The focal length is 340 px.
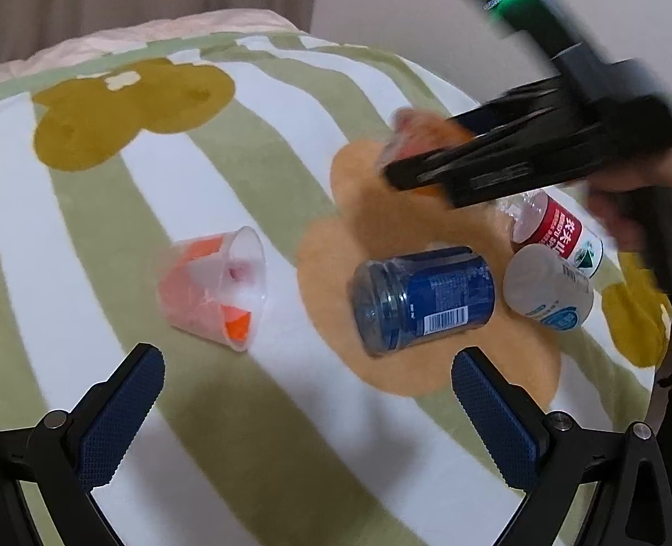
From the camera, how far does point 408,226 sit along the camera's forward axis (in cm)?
30.5

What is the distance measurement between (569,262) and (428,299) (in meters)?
0.194

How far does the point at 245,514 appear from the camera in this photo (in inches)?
6.00

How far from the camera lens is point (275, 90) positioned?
357 millimetres

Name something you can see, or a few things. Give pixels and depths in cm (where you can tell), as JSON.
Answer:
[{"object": "striped blanket", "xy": [254, 145], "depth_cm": 31.2}, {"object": "red-labelled bottle", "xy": [553, 227], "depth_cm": 27.7}, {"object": "orange bottle", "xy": [406, 131]}, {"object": "white container", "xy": [547, 284], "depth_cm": 24.2}, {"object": "clear plastic cup", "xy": [215, 289]}, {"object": "blue-labelled bottle", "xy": [420, 294], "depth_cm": 20.1}]

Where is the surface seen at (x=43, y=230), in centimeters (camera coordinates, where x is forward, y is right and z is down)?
(20.5, -24.2, -3.4)

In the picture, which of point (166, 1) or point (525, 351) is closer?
point (525, 351)

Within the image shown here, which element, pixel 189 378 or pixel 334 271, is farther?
pixel 334 271

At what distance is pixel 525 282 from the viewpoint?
25.7 cm

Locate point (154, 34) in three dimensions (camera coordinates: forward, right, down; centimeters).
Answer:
(48.5, -35.3, -47.9)

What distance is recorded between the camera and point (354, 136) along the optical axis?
0.354 meters

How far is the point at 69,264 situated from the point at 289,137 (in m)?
0.241

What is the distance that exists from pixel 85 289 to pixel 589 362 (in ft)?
1.547

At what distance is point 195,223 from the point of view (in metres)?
0.253

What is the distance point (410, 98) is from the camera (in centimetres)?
42.3

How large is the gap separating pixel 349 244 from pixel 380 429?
0.149 meters

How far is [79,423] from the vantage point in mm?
59

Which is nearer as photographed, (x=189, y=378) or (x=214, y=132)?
(x=189, y=378)
